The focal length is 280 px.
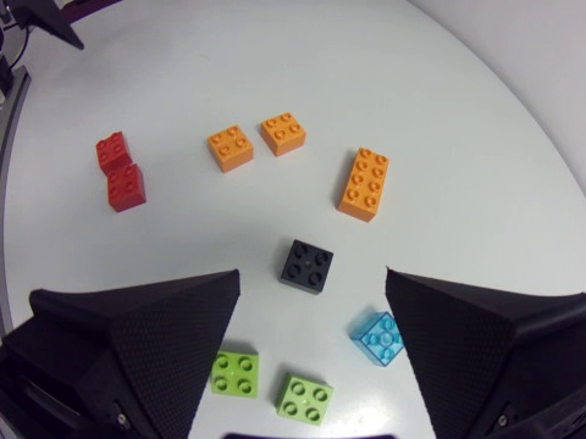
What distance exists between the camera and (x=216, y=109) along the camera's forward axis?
0.891 feet

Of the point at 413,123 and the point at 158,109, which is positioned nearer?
the point at 158,109

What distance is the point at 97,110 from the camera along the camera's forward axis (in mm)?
256

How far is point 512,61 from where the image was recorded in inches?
14.80

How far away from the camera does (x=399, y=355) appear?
0.641ft

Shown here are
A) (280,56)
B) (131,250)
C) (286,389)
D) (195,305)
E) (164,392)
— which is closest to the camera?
(164,392)

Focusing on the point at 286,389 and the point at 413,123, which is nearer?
the point at 286,389

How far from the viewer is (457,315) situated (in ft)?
0.206

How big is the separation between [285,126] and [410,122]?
0.530ft

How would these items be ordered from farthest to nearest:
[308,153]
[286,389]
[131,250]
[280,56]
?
[280,56]
[308,153]
[131,250]
[286,389]

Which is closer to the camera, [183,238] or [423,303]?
[423,303]

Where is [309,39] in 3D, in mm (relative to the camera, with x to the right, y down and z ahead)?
(19, -264, 347)

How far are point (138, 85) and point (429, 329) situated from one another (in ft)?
1.206

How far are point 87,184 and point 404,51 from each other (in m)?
0.485

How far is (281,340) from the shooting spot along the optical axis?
0.193m

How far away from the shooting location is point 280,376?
182mm

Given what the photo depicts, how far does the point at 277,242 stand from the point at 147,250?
0.110 metres

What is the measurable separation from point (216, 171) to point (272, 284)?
0.112 metres

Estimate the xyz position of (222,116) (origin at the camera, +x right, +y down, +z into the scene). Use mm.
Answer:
(-74, -106, 268)

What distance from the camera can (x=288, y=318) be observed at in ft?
0.658

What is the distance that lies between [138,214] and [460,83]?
1.625ft

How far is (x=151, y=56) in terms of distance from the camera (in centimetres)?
30.1

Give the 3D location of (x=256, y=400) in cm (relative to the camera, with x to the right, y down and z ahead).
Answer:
(-2.9, 13.3, 17.3)
